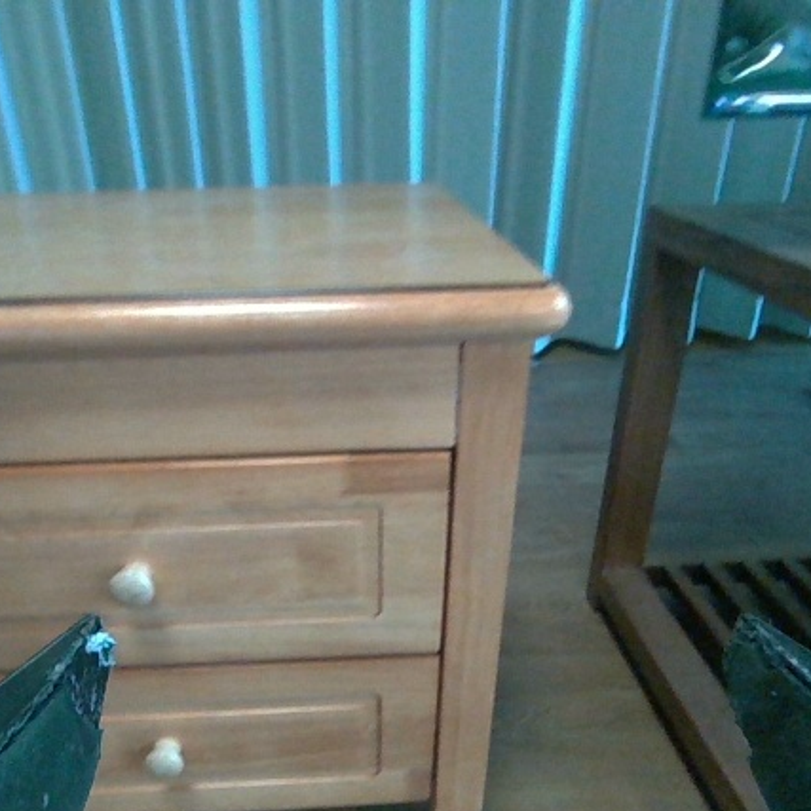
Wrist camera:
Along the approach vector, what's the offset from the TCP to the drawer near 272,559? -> approximately 28 cm
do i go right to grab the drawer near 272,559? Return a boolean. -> false
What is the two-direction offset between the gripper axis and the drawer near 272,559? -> left by 5 cm; down by 20 cm
